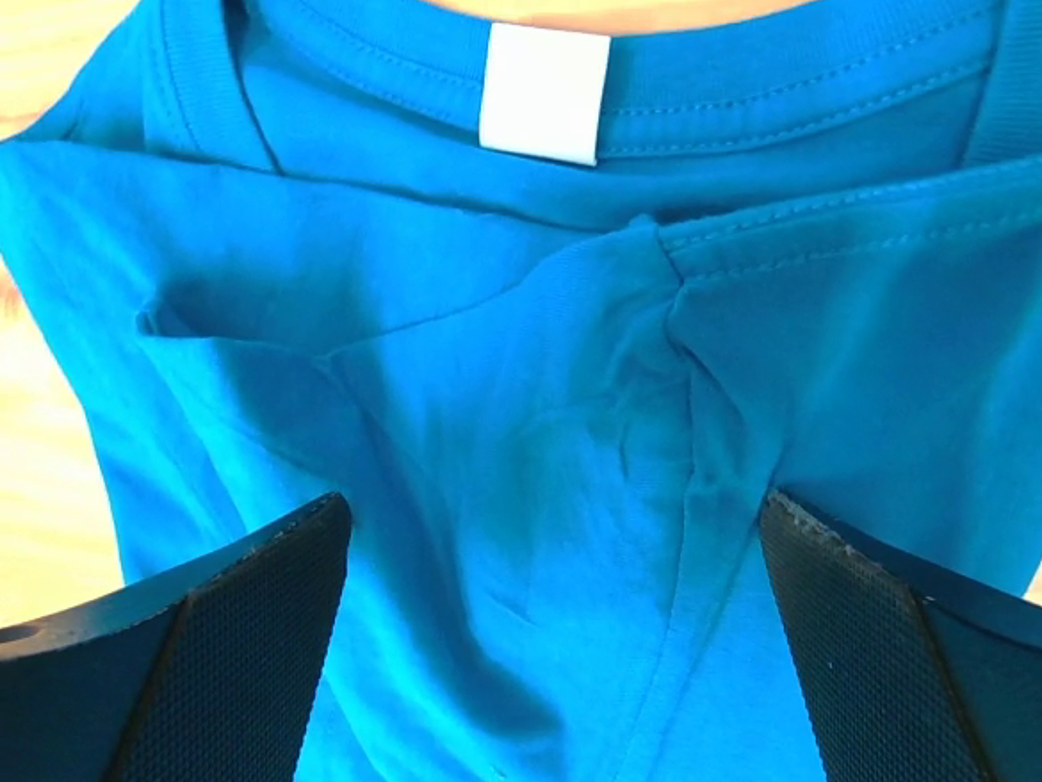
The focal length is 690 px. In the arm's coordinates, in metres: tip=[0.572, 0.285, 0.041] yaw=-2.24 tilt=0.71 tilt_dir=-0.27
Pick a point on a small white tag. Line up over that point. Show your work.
Small white tag: at (544, 82)
Going straight down, the gripper lands at: (565, 504)
Error right in the image ≈ -0.006 m
Error up in the image ≈ 0.088 m
Image right, in the arm's axes = (cos(yaw), sin(yaw)) = (cos(-2.24), sin(-2.24)) = (-0.620, -0.784)
Image up, in the arm's axes = (-sin(yaw), cos(yaw)) = (0.784, -0.620)
Move = error right × image right + error up × image up = -0.006 × (-0.620, -0.784) + 0.088 × (0.784, -0.620) = (0.073, -0.050) m
Target = tip + move = (0.572, 0.285) + (0.073, -0.050) = (0.645, 0.235) m
Distance to move = √(0.073² + (-0.050)²) = 0.088 m
Lined up to begin with (within 0.02 m)? 0.088 ≥ 0.02, so no
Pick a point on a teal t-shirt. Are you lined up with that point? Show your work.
Teal t-shirt: at (838, 271)
Going straight down, the gripper lands at: (565, 504)
Error right in the image ≈ 0.053 m
Error up in the image ≈ 0.051 m
Image right, in the arm's axes = (cos(yaw), sin(yaw)) = (cos(-2.24), sin(-2.24)) = (-0.620, -0.784)
Image up, in the arm's axes = (-sin(yaw), cos(yaw)) = (0.784, -0.620)
Move = error right × image right + error up × image up = 0.053 × (-0.620, -0.784) + 0.051 × (0.784, -0.620) = (0.007, -0.073) m
Target = tip + move = (0.572, 0.285) + (0.007, -0.073) = (0.579, 0.212) m
Distance to move = √(0.007² + (-0.073)²) = 0.073 m
Lined up (within 0.02 m)? 0.073 ≥ 0.02, so no
